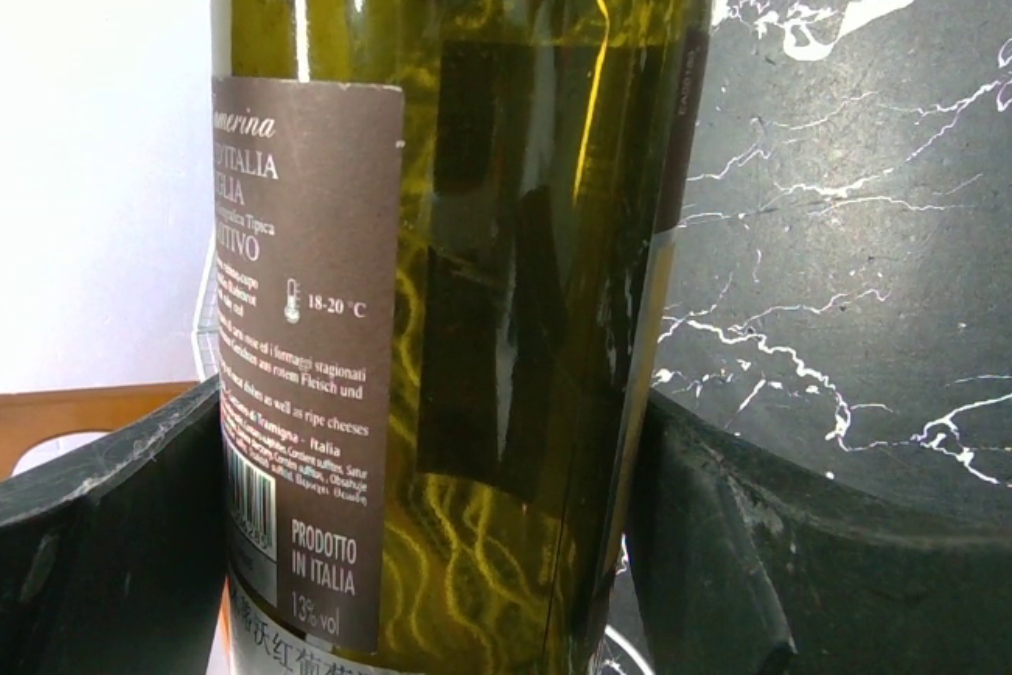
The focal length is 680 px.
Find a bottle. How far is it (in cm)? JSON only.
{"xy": [459, 67], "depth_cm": 8.1}
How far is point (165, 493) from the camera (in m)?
0.100
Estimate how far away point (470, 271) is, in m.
0.085
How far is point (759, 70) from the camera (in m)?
0.268
